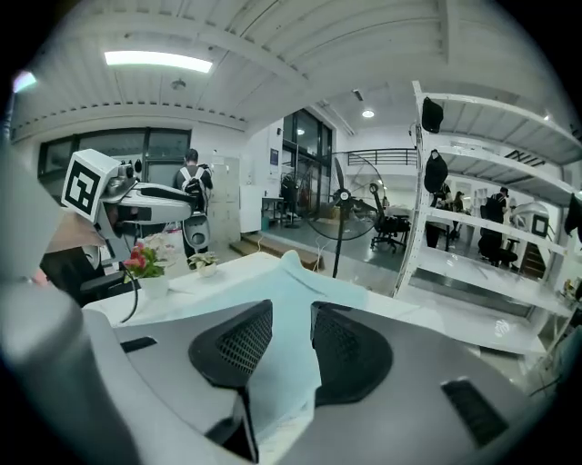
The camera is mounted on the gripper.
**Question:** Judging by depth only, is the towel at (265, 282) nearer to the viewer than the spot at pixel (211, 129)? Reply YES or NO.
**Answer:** YES

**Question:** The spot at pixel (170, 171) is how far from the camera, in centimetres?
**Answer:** Approx. 212 cm

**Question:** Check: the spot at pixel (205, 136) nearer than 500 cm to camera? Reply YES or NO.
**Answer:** YES

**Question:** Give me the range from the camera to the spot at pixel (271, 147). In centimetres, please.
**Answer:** Approx. 332 cm

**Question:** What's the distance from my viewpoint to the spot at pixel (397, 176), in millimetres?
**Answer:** Approx. 4881 mm

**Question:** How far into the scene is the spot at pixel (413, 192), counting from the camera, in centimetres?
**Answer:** Approx. 455 cm

